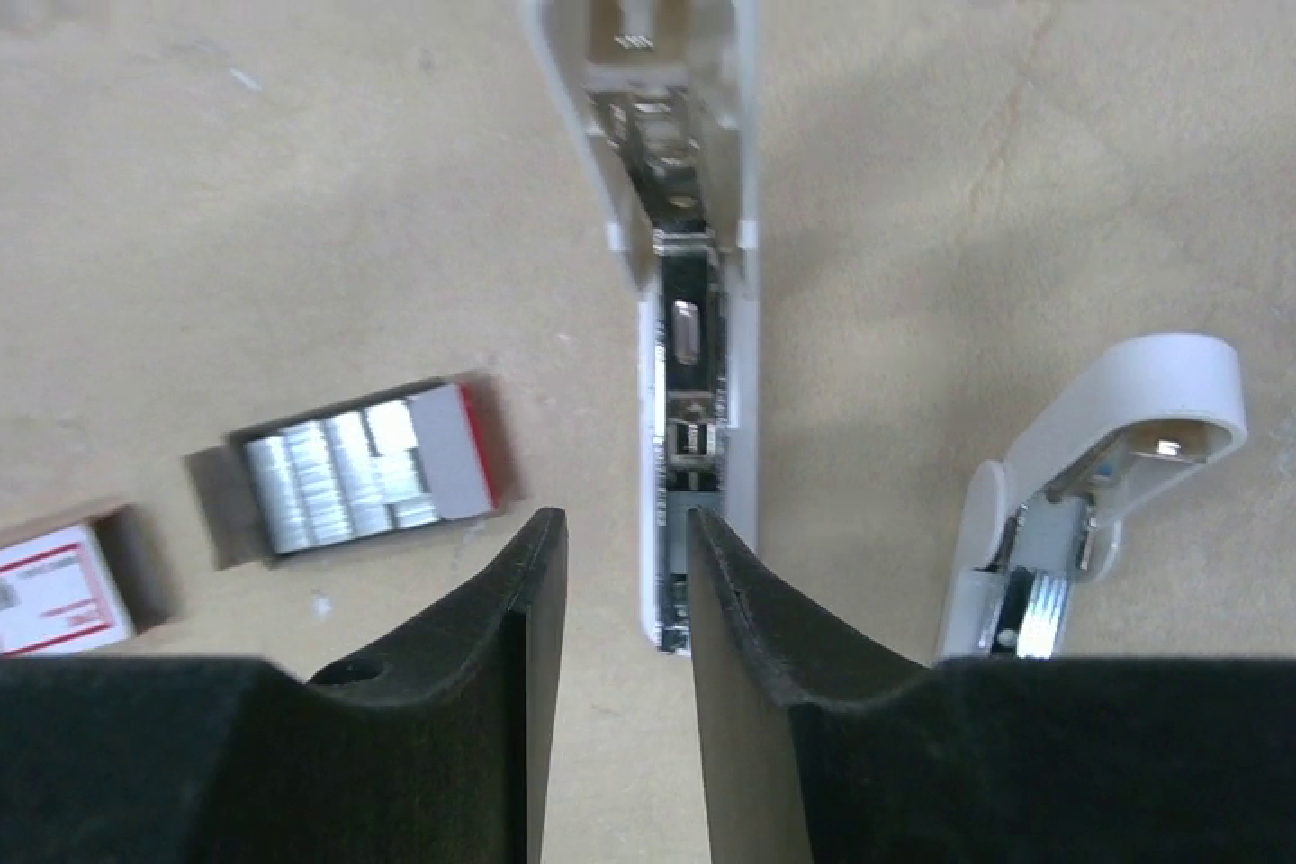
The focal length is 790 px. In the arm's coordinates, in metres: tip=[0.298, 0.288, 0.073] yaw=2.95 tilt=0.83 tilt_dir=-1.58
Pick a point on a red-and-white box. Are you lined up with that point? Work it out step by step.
Red-and-white box: pixel (17, 602)
Spot straight below the gripper: (656, 496)
Offset right in the picture: about -0.193 m
Offset up in the picture: about -0.038 m
Picture right, in the arm's axes = (cos(yaw), sin(yaw)) = (cos(2.95), sin(2.95)) = (-0.982, 0.190)
Picture up, in the arm's axes = (-sin(yaw), cos(yaw)) = (-0.190, -0.982)
Move = offset right * picture right + offset up * picture up = -0.193 * (-0.982, 0.190) + (-0.038) * (-0.190, -0.982) = (0.197, 0.001) m
New position = tip + move = (0.298, 0.288) + (0.197, 0.001) = (0.495, 0.289) m
Length of the move = sqrt(0.197^2 + 0.001^2) = 0.197 m
Lined up (within 0.02 m)? 0.197 >= 0.02, so no
